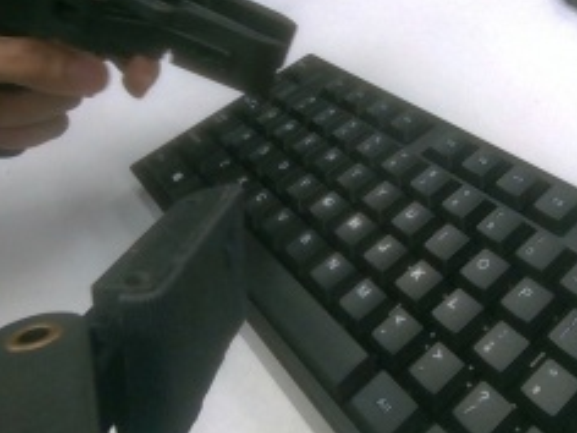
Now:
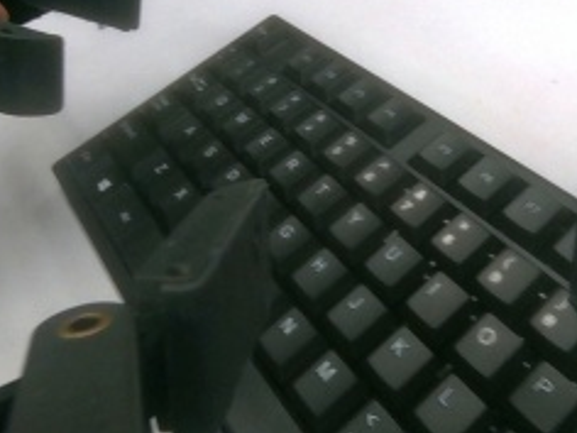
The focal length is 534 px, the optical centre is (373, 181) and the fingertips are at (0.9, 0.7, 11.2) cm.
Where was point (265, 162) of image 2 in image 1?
[309, 156]
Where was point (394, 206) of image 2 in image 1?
[413, 182]
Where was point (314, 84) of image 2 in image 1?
[346, 101]
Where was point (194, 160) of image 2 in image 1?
[251, 157]
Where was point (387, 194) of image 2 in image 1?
[407, 174]
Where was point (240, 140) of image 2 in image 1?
[288, 142]
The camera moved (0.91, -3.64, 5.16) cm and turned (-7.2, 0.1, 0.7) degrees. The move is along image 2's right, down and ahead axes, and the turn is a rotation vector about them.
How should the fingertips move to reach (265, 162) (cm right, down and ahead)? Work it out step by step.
Same point in image 1: (309, 156)
Lens distortion: small
With the camera's turn undone = (309, 156) rotated by (7.2, -0.1, -0.7) degrees = (306, 89)
Parallax in y = 89 - 162 = -73 px
Pixels from centre = 89 - 181 = -92 px
Depth = (focal length * move down - pixels from centre * move ahead) / parallax = (534 * (-3.64) - (-92) * 5.16) / (-73) = (-1943.76 - (-474.72)) / (-73) = -1469.04 / (-73) = 20.1 cm
Right of the camera = (x - centre x) * depth / focal length = (265 - 373) * 20.1 / 534 = -4.1 cm
Down from the camera = (y - centre y) * depth / focal length = (162 - 181) * 20.1 / 534 = -0.7 cm
From the fingertips = (right, down, depth) - fingertips = (-4.1, -0.7, 20.1) - (0.9, 0.7, 11.2) = (-5.0, -1.4, 8.9) cm
Would closing now pinch that exact spot? no
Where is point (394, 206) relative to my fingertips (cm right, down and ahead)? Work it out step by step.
Same point in image 1: (413, 182)
Lens distortion: small
With the camera's turn undone = (413, 182) rotated by (7.2, -0.1, -0.7) degrees = (412, 114)
Parallax in y = 114 - 206 = -92 px
Pixels from centre = 114 - 181 = -67 px
Depth = (focal length * move down - pixels from centre * move ahead) / parallax = (534 * (-3.64) - (-67) * 5.16) / (-92) = (-1943.76 - (-345.72)) / (-92) = -1598.04 / (-92) = 17.4 cm
Right of the camera = (x - centre x) * depth / focal length = (394 - 373) * 17.4 / 534 = 0.7 cm
Down from the camera = (y - centre y) * depth / focal length = (206 - 181) * 17.4 / 534 = 0.8 cm
From the fingertips = (right, down, depth) - fingertips = (0.7, 0.8, 17.4) - (0.9, 0.7, 11.2) = (-0.2, 0.1, 6.2) cm
Would closing now pinch that exact spot? no
